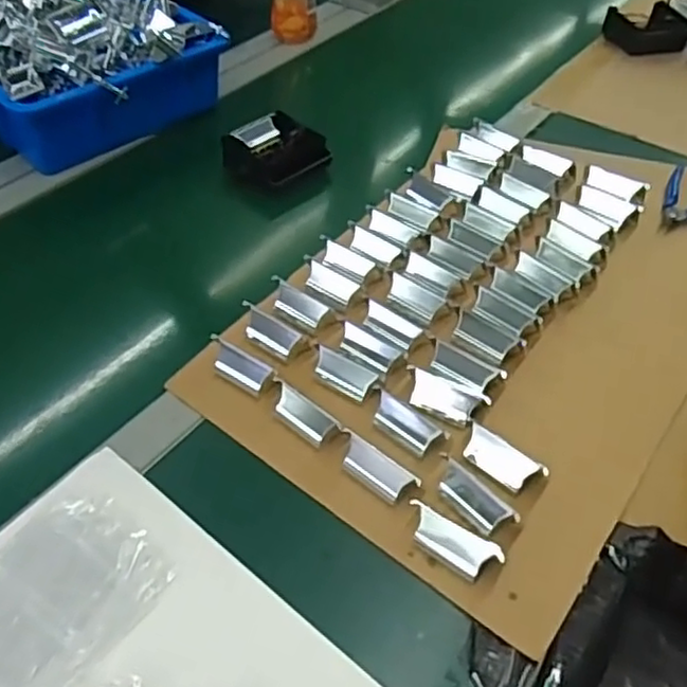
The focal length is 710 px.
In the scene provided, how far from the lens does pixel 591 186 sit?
0.751 m

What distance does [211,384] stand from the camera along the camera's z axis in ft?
1.832

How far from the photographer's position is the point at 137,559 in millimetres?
458

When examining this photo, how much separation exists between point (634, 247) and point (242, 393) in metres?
0.419

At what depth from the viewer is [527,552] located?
0.494 metres

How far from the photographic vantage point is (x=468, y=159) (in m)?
0.769

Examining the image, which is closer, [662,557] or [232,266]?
[662,557]

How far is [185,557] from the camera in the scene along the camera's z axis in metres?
0.472

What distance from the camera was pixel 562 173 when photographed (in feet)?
2.506

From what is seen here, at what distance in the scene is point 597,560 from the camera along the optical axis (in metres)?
0.496

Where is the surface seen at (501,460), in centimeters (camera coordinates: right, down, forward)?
(11.0, 8.2, 51.7)

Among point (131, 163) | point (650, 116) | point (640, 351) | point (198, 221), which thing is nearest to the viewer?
point (640, 351)

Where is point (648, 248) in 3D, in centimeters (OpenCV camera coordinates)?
(29.9, -9.5, 71.9)

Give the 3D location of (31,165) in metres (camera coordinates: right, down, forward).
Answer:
(-0.348, -0.198, 0.757)

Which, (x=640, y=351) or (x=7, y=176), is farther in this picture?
(x=7, y=176)

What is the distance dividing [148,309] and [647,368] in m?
0.798

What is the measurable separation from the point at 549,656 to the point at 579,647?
0.078ft

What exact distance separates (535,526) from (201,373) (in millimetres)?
268

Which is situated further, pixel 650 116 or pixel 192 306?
pixel 192 306

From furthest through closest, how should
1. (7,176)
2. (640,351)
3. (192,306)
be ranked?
1. (192,306)
2. (7,176)
3. (640,351)

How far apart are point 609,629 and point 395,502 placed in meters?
0.155

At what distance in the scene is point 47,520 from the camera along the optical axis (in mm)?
469

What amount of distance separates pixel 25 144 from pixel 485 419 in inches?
22.51
